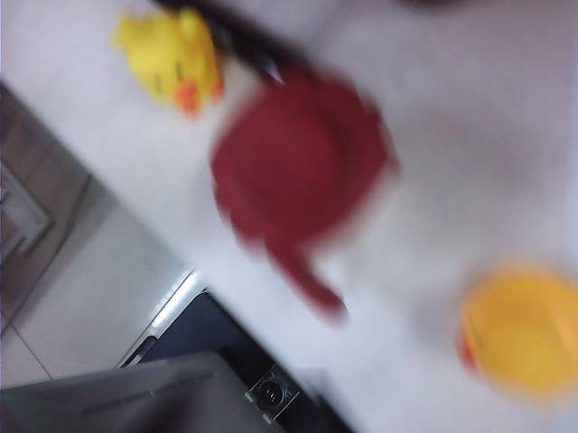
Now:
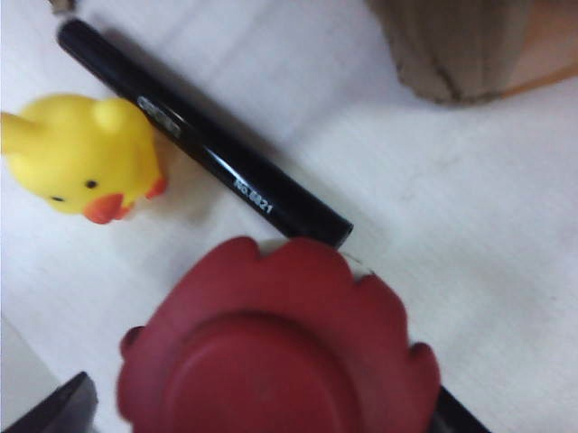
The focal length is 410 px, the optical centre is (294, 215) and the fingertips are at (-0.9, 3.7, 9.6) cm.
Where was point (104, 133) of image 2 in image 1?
[185, 39]
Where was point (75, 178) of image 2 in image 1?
[169, 65]
